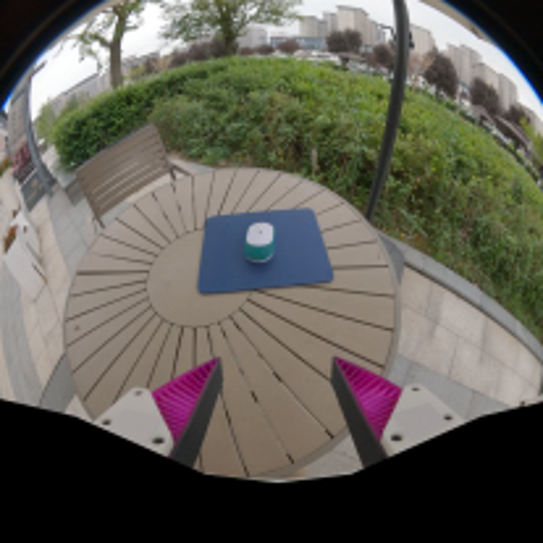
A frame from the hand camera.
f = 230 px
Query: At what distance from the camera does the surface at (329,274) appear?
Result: 0.427 m from the camera.
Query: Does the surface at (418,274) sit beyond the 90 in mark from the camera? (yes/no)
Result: No.
